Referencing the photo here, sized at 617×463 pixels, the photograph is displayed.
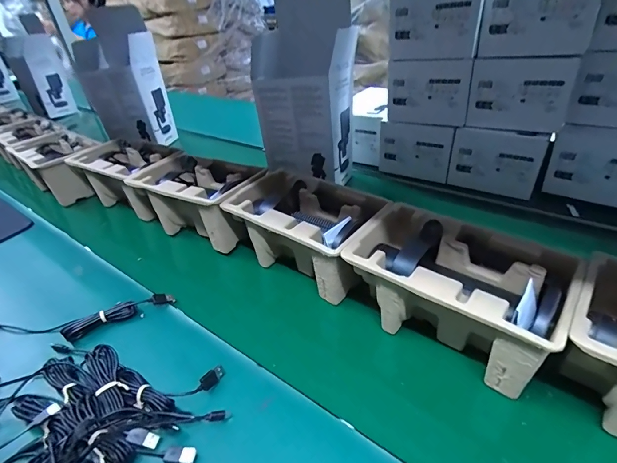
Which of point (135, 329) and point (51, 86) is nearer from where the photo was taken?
point (135, 329)

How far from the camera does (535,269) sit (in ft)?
1.207

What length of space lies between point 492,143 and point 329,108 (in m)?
0.301

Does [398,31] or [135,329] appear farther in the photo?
[398,31]

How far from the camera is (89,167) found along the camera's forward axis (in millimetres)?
692

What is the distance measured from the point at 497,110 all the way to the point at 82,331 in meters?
0.736

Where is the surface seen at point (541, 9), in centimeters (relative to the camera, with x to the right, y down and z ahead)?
(34.3, -32.8, 51.5)

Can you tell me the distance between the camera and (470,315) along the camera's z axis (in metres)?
0.325

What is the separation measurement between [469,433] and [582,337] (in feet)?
0.612

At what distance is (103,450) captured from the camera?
1.084 ft

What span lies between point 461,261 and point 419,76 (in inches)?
15.17

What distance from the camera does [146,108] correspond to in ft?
3.125

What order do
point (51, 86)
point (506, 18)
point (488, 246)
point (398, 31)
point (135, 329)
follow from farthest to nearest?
1. point (51, 86)
2. point (398, 31)
3. point (506, 18)
4. point (135, 329)
5. point (488, 246)

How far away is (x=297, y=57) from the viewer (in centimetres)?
70.4

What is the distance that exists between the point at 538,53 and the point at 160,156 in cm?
69.3

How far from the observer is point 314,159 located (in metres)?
0.687

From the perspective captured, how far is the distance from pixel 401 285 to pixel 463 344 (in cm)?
11.7

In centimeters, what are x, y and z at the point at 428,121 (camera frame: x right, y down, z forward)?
(23.2, -21.1, 67.4)

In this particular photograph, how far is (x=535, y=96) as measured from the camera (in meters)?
0.577

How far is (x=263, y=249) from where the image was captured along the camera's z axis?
552 mm

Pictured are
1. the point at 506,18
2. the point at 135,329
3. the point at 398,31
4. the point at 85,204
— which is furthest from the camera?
the point at 85,204

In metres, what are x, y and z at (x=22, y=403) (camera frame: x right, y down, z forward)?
(-0.311, 0.187, 0.380)

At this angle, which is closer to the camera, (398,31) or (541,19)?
(541,19)
